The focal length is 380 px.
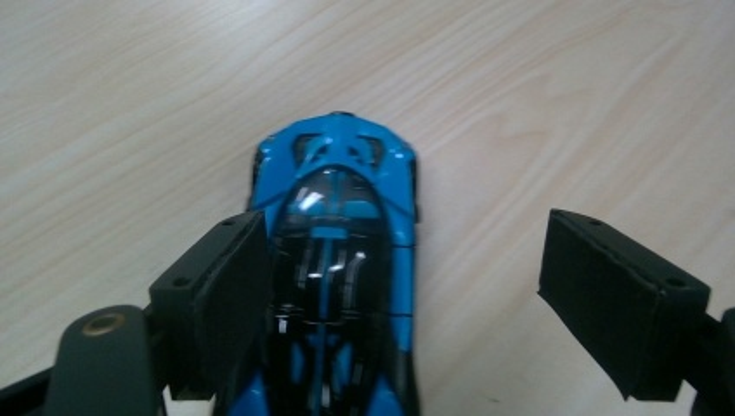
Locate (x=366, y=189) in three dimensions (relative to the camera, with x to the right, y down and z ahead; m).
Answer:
(0.000, -0.007, 0.142)

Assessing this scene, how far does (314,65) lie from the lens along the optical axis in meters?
0.195

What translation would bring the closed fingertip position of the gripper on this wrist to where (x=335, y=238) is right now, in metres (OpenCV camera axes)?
(-0.021, 0.004, 0.019)

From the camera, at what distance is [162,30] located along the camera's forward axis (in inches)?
7.78

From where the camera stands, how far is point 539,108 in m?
0.193

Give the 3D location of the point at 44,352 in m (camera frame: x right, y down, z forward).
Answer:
(-0.122, 0.055, 0.141)

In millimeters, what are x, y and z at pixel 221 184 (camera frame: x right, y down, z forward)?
(-65, -10, 169)

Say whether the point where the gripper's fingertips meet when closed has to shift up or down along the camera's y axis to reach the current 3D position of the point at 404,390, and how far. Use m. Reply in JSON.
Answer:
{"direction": "down", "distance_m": 0.054}

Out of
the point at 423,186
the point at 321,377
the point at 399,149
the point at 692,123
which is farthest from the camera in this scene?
the point at 692,123

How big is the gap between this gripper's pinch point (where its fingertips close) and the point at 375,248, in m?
0.023

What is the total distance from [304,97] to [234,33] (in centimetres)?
5.6

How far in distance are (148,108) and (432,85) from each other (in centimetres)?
14.2

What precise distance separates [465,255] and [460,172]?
4.0 cm

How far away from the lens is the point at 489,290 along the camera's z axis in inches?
6.23

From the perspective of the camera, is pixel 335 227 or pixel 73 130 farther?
pixel 73 130

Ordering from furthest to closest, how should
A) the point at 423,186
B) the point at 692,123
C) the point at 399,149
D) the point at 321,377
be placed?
the point at 692,123, the point at 423,186, the point at 399,149, the point at 321,377

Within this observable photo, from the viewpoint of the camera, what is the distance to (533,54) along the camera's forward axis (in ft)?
0.675

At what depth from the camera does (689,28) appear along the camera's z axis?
21.9 cm

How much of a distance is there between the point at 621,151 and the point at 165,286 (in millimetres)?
208

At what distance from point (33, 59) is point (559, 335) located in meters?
0.279

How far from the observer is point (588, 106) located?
0.195 metres

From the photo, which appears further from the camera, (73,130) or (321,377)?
(73,130)

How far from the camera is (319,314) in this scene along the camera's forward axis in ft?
0.405

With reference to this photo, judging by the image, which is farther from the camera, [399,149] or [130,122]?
[130,122]

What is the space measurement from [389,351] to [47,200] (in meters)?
0.160

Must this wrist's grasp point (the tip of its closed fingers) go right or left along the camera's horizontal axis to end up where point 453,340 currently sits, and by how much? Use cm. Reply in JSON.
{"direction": "right", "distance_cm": 2.4}

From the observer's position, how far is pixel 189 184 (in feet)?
0.552
